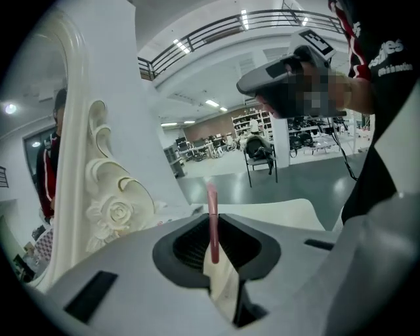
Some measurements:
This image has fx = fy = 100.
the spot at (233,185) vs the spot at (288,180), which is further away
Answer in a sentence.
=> In this photo, of the spot at (233,185) and the spot at (288,180), the more distant one is the spot at (233,185).
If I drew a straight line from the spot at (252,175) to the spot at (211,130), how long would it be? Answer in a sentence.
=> The vector from the spot at (252,175) to the spot at (211,130) has a length of 316 cm.
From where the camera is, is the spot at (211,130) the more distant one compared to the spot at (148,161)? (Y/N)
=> Y
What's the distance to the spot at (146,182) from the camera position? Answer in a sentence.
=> In camera coordinates, the spot at (146,182) has a depth of 25 cm.
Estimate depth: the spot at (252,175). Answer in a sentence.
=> The depth of the spot at (252,175) is 201 cm.
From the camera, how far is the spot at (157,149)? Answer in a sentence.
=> The estimated depth of the spot at (157,149) from the camera is 31 cm.
